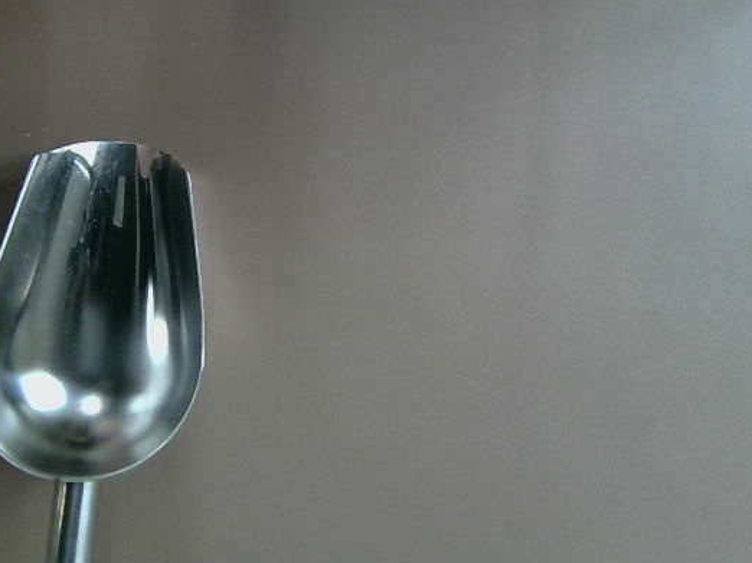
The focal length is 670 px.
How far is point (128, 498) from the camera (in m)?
0.321
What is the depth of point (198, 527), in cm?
32.4
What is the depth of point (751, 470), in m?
0.348
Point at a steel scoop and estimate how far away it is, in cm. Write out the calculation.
Location: (84, 331)
Opposite edges: (49, 479), (148, 149)
Size in pixels = √((148 - 49)² + (479 - 149)²) = 345 px
Real size ≈ 14.8 cm
Depth = focal length × real size / size in pixels = 670 × 14.8 / 345 = 28.7 cm
